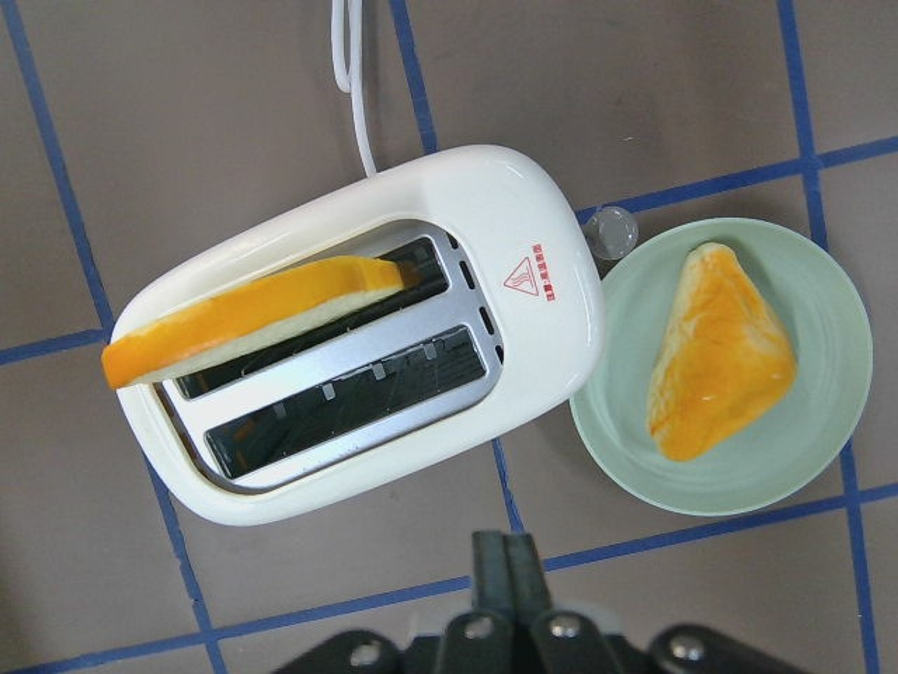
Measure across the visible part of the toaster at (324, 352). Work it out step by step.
Actual size ≈ 21.7 cm
Endpoints: (134, 433), (584, 242)
Size in the image = sqrt((584 - 134)^2 + (433 - 242)^2) = 489 px
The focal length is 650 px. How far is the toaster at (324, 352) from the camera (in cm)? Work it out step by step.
Distance from the camera = focal length * actual size / size in the image = 650 * 21.7 / 489 = 28.8 cm
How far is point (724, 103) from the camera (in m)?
0.42
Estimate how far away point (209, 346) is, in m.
0.21
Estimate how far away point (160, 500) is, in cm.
47.4
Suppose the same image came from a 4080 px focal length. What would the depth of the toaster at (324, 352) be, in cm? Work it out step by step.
Distance from the camera = focal length * actual size / size in the image = 4080 * 21.7 / 489 = 181.1 cm
